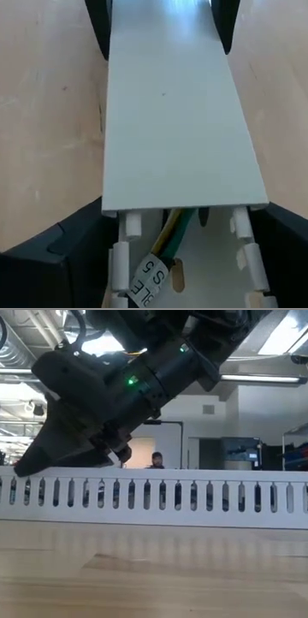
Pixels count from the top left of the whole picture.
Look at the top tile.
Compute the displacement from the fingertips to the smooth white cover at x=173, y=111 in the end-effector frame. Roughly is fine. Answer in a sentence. Move the gripper 0 cm left, 4 cm up and 0 cm forward.
